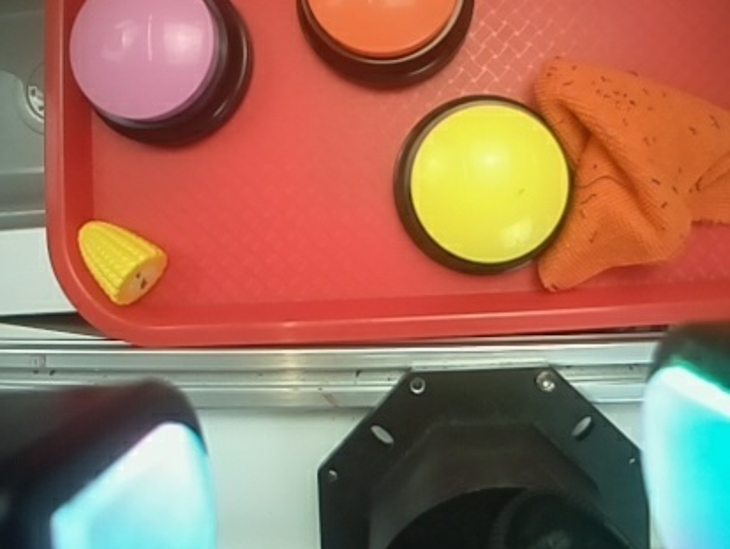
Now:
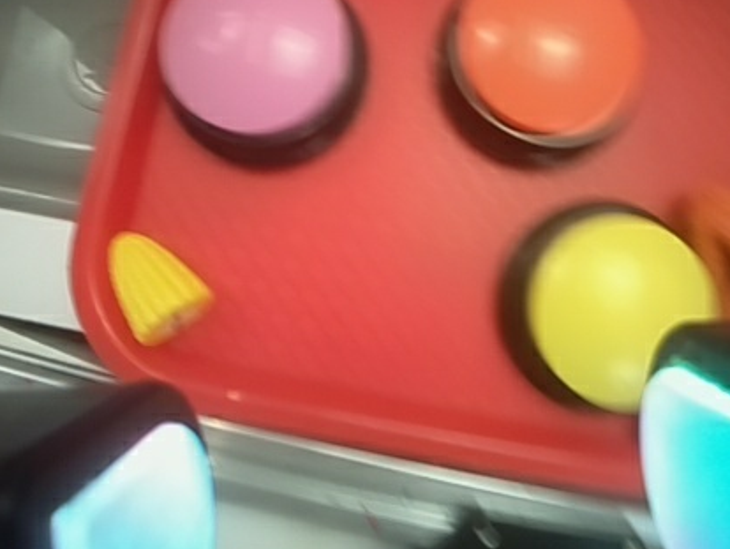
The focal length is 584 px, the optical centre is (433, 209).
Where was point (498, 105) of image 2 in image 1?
[349, 41]
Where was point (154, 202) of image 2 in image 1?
[105, 193]
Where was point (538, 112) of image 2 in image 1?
[384, 38]
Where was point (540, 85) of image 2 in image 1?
[380, 16]
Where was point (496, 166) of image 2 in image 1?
[372, 94]
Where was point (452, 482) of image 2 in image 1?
[391, 358]
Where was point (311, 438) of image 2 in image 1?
[270, 347]
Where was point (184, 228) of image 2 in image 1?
[134, 207]
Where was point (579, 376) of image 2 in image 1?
[465, 247]
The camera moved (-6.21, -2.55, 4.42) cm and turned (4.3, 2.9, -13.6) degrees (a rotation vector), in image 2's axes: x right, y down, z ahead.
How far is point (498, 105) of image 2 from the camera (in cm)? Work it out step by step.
Match in image 1: (349, 41)
Lens distortion: small
With the camera's turn undone = (349, 41) rotated by (-4.3, -2.9, 13.6) degrees = (357, 68)
Parallax in x = 357 − 498 = -141 px
Pixels from centre = 357 − 433 = -76 px
Depth = (focal length × move right − pixels from centre × move ahead) ÷ parallax = (584 × (-6.21) − (-76) × 4.42) ÷ (-141) = (-3626.64 − (-335.92)) ÷ (-141) = -3290.72 ÷ (-141) = 23.3 cm
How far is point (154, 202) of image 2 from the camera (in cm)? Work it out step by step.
Match in image 1: (105, 193)
Lens distortion: too large to triangulate
Depth ≈ 24.6 cm
